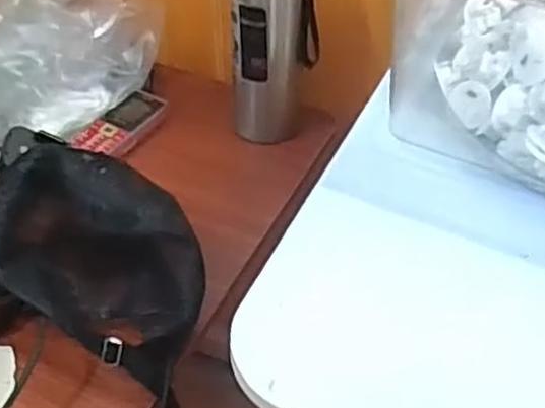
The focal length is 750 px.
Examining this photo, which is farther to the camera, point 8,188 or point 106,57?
point 106,57

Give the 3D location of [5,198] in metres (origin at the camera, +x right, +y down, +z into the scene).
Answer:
(-0.204, -0.004, 0.568)

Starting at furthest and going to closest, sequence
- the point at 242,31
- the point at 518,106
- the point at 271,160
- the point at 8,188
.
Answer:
the point at 271,160, the point at 242,31, the point at 8,188, the point at 518,106

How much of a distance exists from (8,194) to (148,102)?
1.011 feet

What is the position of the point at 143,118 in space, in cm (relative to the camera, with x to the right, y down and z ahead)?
(-14.2, -9.3, 83.4)

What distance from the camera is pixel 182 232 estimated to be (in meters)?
0.613

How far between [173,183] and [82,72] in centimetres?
16.9

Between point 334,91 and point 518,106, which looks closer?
point 518,106

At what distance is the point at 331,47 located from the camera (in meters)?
0.780

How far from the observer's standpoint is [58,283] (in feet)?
1.994

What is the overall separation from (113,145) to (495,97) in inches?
16.40

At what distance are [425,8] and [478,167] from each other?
16.2 cm

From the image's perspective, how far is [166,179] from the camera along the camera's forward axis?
78.5 cm

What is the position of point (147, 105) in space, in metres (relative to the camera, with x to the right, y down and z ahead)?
(-0.140, -0.109, 0.849)

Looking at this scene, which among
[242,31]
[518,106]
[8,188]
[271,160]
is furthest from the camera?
[271,160]

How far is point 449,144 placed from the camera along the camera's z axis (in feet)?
1.736

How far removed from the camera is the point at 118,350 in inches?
22.68

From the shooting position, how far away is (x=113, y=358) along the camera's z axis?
57.7 centimetres

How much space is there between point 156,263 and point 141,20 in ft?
1.033

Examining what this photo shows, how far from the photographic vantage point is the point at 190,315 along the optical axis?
0.602m

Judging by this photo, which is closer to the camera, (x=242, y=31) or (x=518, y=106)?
(x=518, y=106)

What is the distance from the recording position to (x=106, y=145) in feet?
2.600

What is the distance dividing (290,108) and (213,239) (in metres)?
0.173
